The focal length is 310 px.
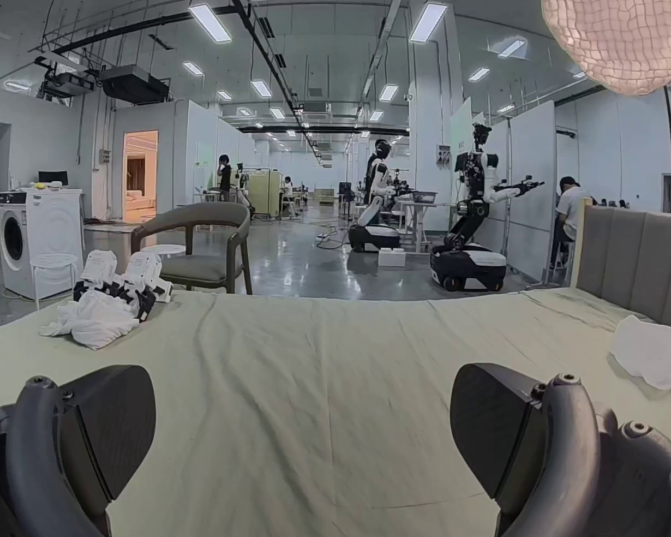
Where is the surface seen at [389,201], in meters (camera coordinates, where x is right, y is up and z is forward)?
(0.777, 0.944, 4.299)

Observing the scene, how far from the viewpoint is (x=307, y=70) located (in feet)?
23.545

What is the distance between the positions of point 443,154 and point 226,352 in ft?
19.790

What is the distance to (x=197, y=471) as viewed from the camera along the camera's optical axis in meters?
0.338

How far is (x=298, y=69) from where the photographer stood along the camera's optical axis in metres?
7.145

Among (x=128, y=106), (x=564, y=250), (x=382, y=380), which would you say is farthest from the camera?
(x=128, y=106)

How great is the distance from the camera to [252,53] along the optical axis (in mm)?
5852

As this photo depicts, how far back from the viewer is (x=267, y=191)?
7375mm

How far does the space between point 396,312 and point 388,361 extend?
12.05 inches

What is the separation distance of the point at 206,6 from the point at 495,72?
7.022m

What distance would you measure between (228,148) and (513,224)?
6717 millimetres

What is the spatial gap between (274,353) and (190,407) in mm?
250

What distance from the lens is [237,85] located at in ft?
22.861

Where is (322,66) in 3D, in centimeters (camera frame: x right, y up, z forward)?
(-23.7, 531.8, 700.6)

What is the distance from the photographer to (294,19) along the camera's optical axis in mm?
5320

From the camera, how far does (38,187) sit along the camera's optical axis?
1.531 m

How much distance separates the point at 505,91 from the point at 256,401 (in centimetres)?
928.9

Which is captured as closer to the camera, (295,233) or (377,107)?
(295,233)

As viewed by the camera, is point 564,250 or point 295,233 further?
point 295,233

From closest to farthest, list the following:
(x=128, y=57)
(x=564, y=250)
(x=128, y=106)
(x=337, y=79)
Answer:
(x=564, y=250) → (x=128, y=57) → (x=128, y=106) → (x=337, y=79)

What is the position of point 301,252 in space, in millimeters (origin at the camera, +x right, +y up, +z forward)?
(-460, 212, 4239)

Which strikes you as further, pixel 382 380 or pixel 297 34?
pixel 297 34

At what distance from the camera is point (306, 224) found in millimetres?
6773
